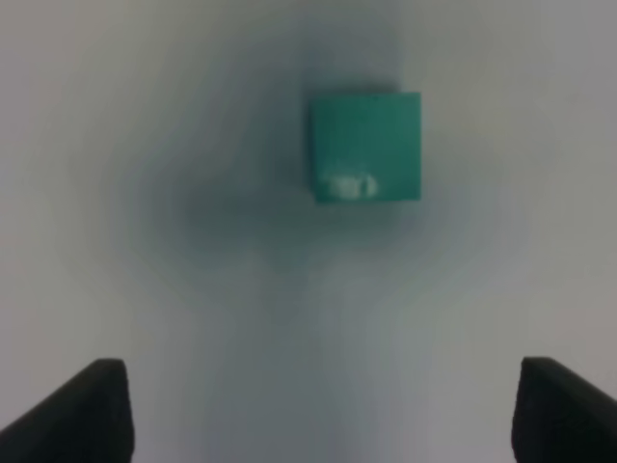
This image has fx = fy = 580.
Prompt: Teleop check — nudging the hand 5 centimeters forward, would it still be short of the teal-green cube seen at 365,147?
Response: Yes.

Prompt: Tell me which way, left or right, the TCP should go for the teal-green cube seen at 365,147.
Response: For alignment with the teal-green cube seen at 365,147, the direction of travel is right.

